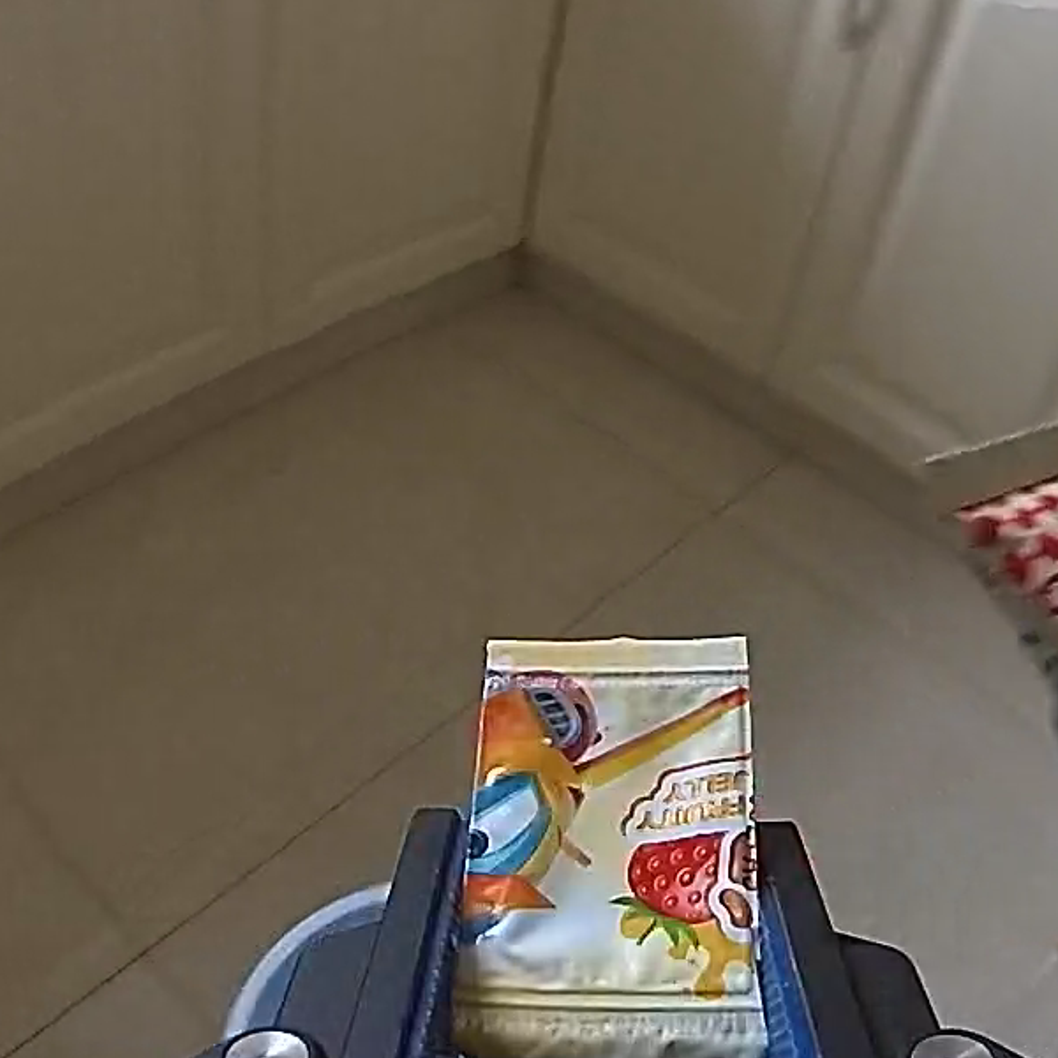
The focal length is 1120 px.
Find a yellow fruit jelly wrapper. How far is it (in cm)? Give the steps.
Position in the image: (616, 838)
Edges: (469, 859), (754, 855)
Span in pixels = √((754 − 469)² + (859 − 855)²) = 285 px
Actual span ≈ 3.1 cm
Distance = focal length × actual span / span in pixels = 1120 × 3.1 / 285 = 12.2 cm
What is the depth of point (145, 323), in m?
1.113
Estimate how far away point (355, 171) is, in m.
1.220
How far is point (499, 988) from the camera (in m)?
0.109
